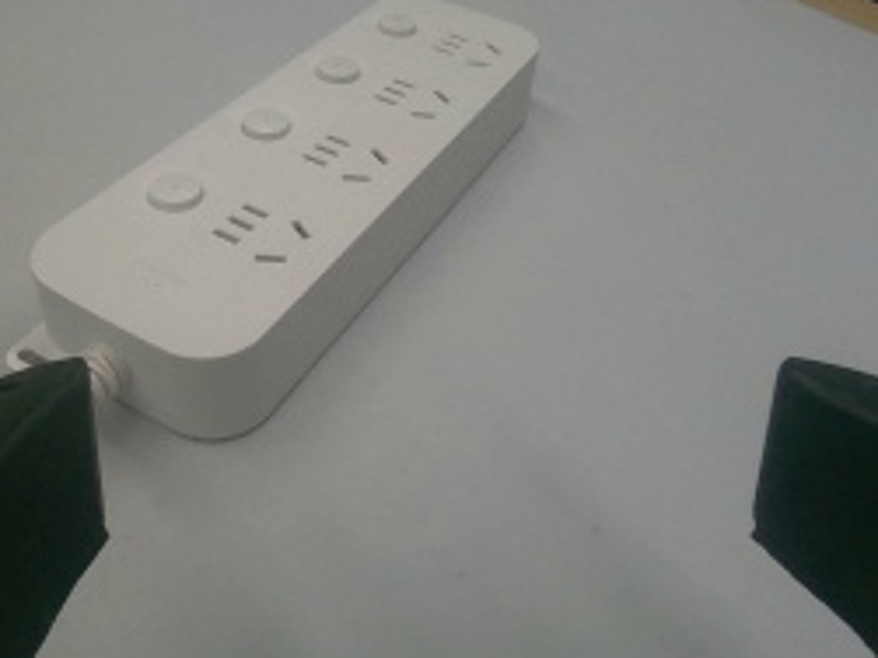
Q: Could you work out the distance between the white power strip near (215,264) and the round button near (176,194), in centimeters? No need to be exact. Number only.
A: 3
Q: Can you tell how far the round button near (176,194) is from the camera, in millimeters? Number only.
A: 205
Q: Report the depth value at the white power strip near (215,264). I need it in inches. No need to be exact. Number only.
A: 7
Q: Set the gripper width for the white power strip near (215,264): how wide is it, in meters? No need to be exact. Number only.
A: 0.07
